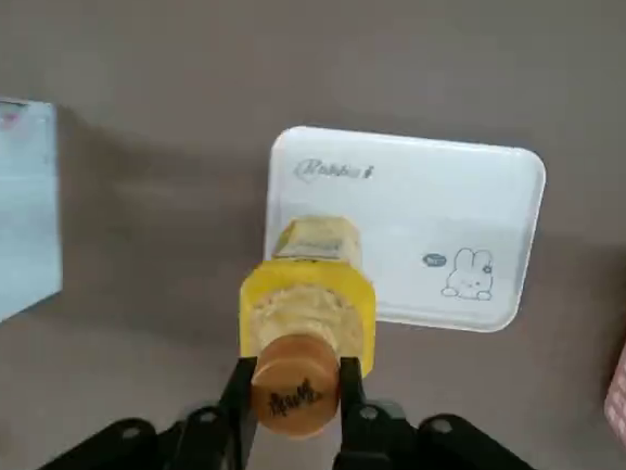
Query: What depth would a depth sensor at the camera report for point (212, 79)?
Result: 0.471 m
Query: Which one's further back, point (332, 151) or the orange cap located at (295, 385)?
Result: point (332, 151)
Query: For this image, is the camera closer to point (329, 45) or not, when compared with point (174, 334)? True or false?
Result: true
